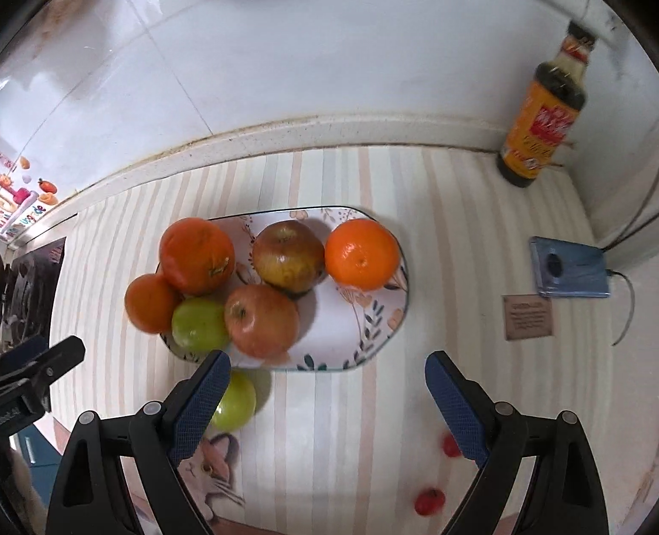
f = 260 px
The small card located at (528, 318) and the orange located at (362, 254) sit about 20.3 centimetres from each other.
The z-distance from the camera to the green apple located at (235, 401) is 19.5 centimetres.
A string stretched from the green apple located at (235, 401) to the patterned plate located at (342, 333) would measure 11.5 centimetres.
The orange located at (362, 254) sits 20.6 centimetres from the camera.
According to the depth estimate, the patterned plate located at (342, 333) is 23.8 centimetres from the camera.
